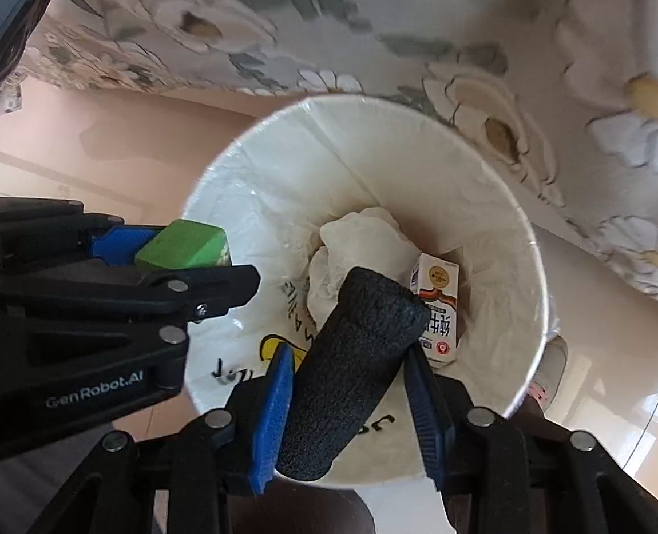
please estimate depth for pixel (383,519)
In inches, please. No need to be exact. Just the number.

18

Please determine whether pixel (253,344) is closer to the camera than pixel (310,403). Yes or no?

no

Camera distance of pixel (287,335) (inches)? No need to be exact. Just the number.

14

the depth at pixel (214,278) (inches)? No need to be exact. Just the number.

5

